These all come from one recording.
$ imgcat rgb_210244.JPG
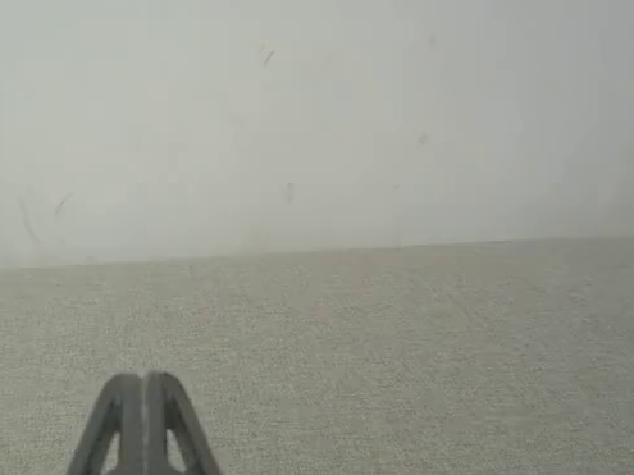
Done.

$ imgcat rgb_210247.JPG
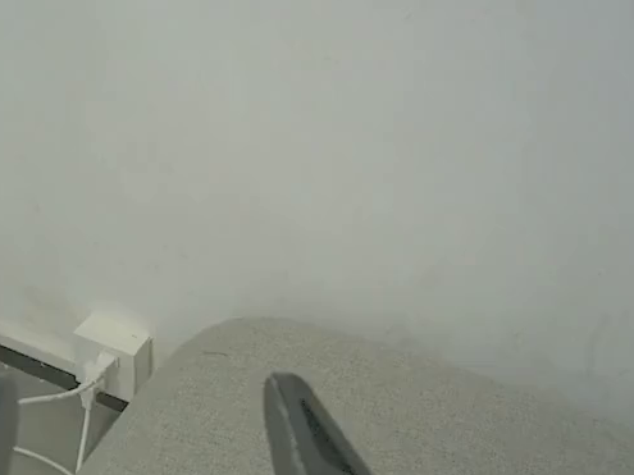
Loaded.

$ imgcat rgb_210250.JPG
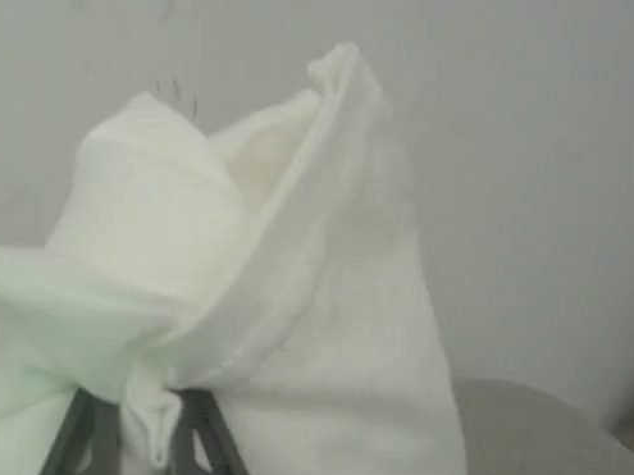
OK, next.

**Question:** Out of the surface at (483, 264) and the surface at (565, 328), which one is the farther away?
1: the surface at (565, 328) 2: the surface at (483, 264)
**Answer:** 1

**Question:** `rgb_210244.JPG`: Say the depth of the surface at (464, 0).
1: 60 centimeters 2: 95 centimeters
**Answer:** 1

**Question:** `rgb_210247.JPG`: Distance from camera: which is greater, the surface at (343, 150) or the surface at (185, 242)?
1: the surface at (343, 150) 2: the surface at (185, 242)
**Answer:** 2

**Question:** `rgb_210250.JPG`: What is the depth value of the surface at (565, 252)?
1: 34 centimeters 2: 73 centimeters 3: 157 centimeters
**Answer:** 2

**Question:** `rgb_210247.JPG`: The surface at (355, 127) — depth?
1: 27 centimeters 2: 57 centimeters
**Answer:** 2

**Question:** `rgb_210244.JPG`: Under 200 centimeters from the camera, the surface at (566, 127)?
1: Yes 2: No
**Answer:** 1

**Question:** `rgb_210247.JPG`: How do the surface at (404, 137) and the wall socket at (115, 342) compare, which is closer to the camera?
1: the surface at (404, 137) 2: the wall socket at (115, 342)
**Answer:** 1

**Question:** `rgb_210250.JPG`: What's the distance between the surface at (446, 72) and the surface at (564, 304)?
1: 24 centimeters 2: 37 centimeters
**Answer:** 2

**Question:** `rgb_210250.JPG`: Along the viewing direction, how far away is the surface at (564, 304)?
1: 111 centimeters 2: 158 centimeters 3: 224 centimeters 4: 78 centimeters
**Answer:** 4

